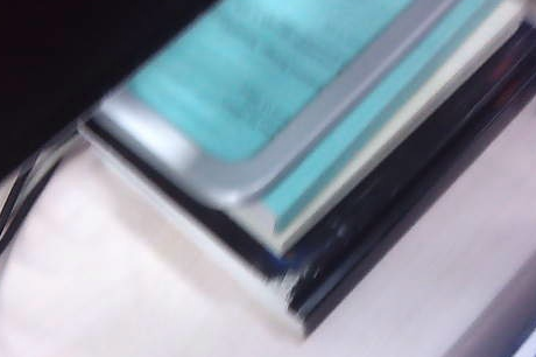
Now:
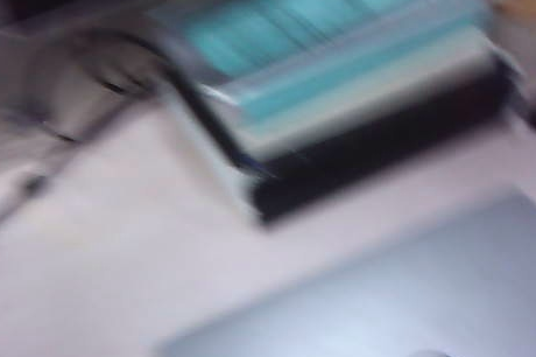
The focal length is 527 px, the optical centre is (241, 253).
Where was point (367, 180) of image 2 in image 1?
[404, 221]
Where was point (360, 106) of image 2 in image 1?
[388, 137]
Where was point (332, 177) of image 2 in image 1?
[373, 242]
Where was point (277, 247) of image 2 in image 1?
[332, 356]
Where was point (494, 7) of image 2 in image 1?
out of view
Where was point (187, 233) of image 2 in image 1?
out of view
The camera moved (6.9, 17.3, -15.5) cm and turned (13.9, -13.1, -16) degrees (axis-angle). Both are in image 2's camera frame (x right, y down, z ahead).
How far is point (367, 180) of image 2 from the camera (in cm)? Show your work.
Match in image 1: (404, 221)
Lens distortion: small
Corrected for the turn = (404, 221) rotated by (-13.9, 13.1, 16) degrees = (538, 424)
Parallax in y = 424 − 180 = 244 px
Pixels from centre = 424 − 253 = 171 px
Depth = (focal length × move down − pixels from centre × move ahead) / parallax = (527 × 17.3 − 171 × (-15.5)) / 244 = (9117.1 − (-2650.5)) / 244 = 11767.6 / 244 = 48.2 cm
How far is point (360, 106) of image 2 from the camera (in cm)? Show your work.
Match in image 1: (388, 137)
Lens distortion: small
Corrected for the turn = (388, 137) rotated by (-13.9, 13.1, 16) degrees = (536, 327)
Parallax in y = 327 − 106 = 221 px
Pixels from centre = 327 − 253 = 74 px
Depth = (focal length × move down − pixels from centre × move ahead) / parallax = (527 × 17.3 − 74 × (-15.5)) / 221 = (9117.1 − (-1147)) / 221 = 10264.1 / 221 = 46.4 cm
